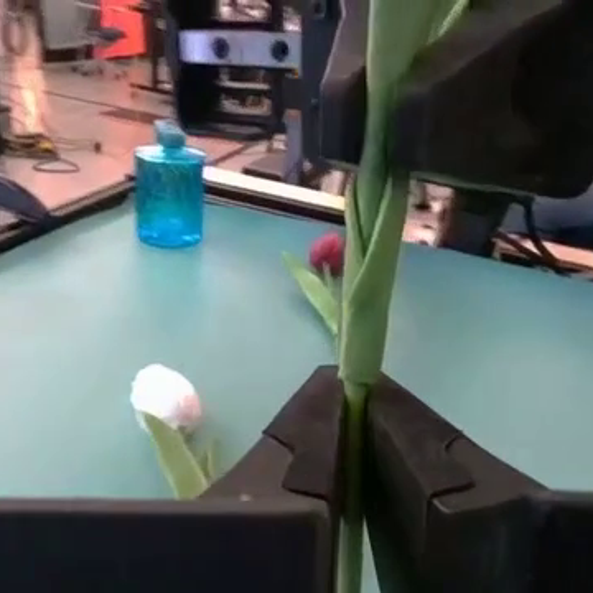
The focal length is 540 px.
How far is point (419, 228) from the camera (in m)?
0.557
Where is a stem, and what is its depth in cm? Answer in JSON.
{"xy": [354, 389], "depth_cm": 9.2}
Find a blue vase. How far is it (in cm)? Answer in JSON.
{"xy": [168, 163], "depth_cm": 47.0}
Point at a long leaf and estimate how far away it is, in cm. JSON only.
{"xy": [318, 294], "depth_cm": 43.0}
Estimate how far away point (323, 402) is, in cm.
8.5
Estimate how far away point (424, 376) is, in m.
0.361
